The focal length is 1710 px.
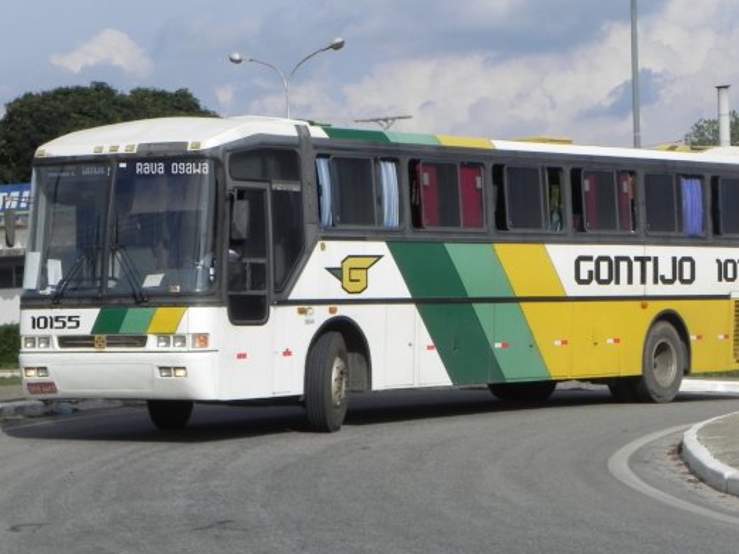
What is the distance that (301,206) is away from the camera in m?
19.0

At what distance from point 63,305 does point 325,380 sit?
2.99 m

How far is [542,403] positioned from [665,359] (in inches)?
75.9

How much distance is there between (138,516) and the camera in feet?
39.9

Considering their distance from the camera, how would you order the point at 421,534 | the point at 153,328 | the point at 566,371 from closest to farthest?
the point at 421,534, the point at 153,328, the point at 566,371

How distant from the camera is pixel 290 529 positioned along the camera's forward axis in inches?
450

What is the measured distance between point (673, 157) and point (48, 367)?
10.9m

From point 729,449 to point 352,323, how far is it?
218 inches

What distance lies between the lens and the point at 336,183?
19.6m

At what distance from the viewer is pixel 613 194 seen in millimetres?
23957

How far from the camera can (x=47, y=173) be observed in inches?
740

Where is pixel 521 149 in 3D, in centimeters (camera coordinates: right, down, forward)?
(202, -170, 2273)

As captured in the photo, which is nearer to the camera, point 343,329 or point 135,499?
point 135,499

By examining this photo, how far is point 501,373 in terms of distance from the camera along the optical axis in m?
21.9

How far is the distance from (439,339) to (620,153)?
502 centimetres

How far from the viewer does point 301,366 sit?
61.7ft

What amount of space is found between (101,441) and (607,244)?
8480mm

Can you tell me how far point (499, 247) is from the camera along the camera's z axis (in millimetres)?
21972

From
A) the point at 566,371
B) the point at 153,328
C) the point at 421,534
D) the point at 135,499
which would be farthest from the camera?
the point at 566,371

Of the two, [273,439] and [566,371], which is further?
[566,371]

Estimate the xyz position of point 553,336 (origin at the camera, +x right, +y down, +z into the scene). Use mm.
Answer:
(2472, 799, 22897)

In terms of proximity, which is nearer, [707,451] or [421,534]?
[421,534]

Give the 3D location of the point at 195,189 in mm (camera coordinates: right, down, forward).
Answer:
(-1823, -919, 17866)
